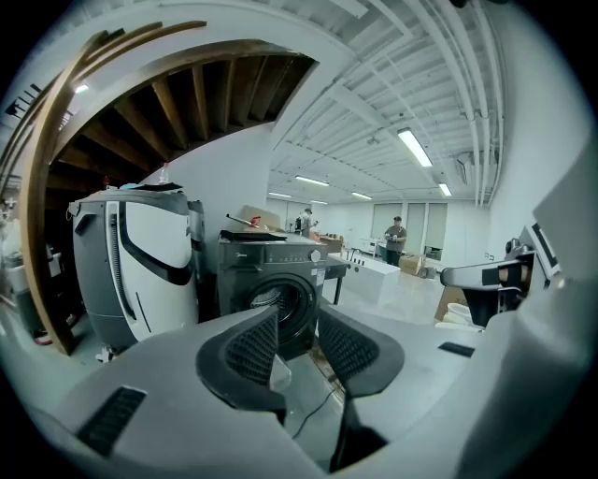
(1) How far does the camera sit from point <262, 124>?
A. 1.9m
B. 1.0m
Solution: A
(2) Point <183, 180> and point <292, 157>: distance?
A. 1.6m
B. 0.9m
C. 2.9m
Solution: C
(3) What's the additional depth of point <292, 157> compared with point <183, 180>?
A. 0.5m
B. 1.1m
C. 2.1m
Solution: C
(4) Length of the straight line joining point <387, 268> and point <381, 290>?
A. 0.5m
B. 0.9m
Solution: A
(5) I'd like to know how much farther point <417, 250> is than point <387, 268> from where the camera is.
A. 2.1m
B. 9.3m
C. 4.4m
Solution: A
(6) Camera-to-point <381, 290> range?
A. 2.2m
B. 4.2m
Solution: A
